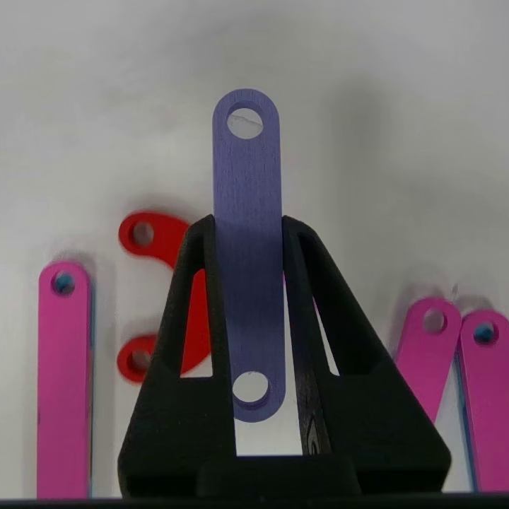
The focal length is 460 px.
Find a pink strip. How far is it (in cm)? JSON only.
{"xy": [63, 380], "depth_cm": 17.8}
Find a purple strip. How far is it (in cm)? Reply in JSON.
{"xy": [245, 158], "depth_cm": 12.2}
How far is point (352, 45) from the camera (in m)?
0.179
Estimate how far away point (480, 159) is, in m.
0.179
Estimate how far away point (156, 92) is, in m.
0.182
